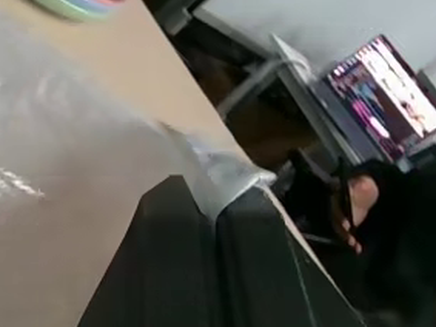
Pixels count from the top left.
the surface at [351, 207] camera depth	101 cm
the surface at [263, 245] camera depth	7 cm
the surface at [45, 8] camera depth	50 cm
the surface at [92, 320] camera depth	7 cm
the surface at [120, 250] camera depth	7 cm
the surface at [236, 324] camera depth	6 cm
